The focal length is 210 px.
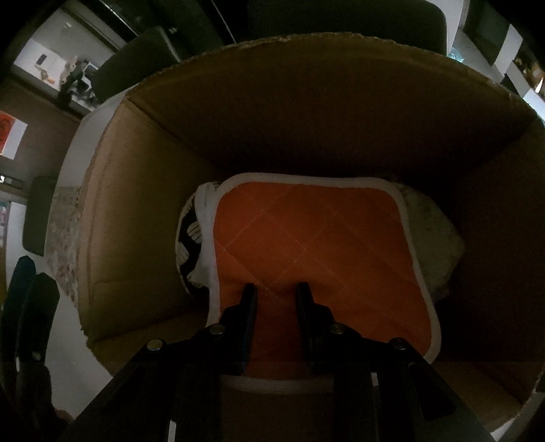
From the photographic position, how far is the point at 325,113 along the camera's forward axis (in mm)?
93

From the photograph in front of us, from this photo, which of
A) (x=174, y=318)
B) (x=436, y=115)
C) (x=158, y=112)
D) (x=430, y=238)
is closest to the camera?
(x=436, y=115)

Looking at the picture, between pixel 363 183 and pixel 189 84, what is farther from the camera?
pixel 363 183

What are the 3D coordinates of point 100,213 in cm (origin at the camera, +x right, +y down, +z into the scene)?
(-9.1, -1.1, 8.1)

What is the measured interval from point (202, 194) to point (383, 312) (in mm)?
128

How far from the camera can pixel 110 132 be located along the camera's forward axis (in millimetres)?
76

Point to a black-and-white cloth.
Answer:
[191, 238]

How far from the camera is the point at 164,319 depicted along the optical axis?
0.437 ft

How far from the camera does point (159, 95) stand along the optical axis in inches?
3.24

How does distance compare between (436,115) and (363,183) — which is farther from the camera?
(363,183)

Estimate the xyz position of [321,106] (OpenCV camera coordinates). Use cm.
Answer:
(2.2, -6.3, 8.8)

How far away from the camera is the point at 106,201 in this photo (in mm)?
84

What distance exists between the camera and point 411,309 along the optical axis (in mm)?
101

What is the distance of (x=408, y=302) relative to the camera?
10.3cm

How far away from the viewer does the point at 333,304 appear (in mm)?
108

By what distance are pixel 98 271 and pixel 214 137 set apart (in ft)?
0.36

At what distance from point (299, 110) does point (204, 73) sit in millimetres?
51

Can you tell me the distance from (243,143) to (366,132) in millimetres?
80

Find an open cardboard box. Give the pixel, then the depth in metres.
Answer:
(143, 211), 0.112 metres
